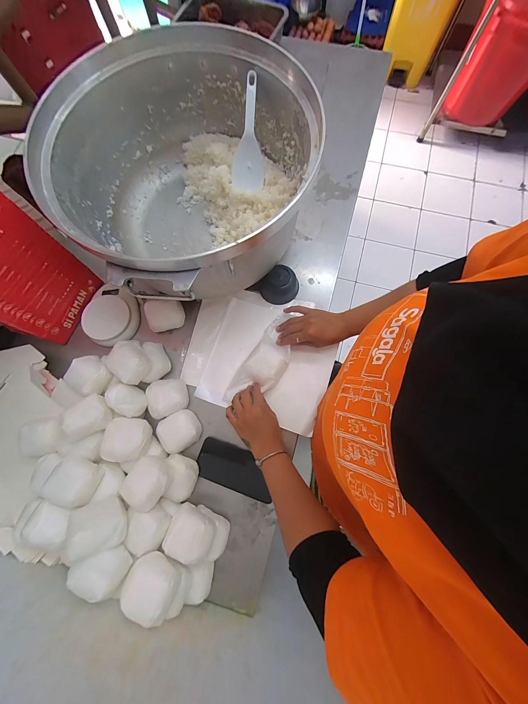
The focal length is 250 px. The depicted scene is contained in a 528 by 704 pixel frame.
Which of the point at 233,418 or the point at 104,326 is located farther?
the point at 104,326

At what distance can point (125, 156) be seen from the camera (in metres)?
0.548

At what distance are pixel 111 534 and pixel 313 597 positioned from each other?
317mm

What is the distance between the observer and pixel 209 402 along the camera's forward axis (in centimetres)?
55.6

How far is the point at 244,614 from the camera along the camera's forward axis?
456mm

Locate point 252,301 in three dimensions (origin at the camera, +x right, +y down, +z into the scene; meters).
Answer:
(-0.029, -0.122, 0.603)

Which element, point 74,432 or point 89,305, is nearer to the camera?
point 74,432

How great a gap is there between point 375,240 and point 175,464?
1601 millimetres

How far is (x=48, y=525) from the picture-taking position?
409 millimetres

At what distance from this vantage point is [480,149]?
157.4 cm

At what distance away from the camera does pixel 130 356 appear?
0.490m

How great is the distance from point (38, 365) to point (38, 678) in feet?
1.580

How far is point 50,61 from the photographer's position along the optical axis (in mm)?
613

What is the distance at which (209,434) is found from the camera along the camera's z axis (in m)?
0.535

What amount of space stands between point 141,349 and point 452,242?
5.783 ft

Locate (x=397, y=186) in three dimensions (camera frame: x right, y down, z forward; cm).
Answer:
(85.5, -106.5, 159.8)

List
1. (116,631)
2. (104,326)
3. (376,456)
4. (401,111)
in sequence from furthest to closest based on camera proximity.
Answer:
(401,111), (104,326), (116,631), (376,456)

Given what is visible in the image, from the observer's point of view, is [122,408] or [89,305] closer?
[122,408]

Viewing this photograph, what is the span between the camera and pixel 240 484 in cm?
50.6

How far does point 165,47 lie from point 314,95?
1.017ft

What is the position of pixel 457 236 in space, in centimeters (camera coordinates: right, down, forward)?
(113.9, -68.1, 146.8)

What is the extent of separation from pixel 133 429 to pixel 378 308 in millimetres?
528

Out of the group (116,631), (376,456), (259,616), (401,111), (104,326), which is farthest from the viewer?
(401,111)
